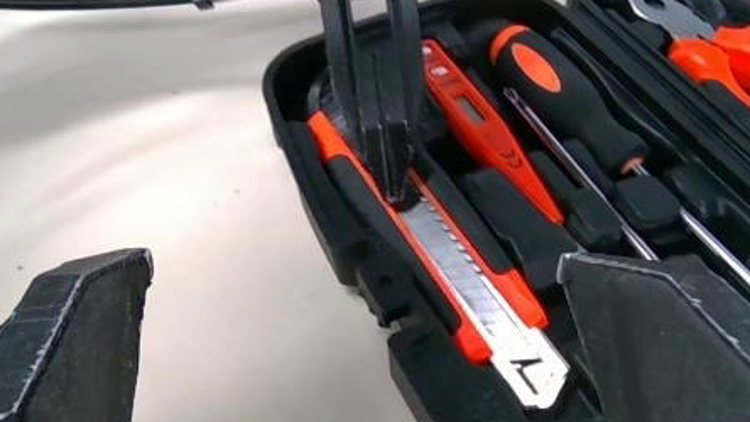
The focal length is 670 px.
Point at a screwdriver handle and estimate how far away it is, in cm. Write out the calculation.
Pixel: (529, 64)
Opposite edges: (545, 122), (587, 78)
Apparent size = sqrt((587 - 545)**2 + (122 - 78)**2) = 61 px
Real size ~ 2.5 cm
Depth = focal length * real size / apparent size = 670 * 2.5 / 61 = 27.5 cm
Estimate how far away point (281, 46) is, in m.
0.313
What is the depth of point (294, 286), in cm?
23.7
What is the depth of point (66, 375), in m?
0.067
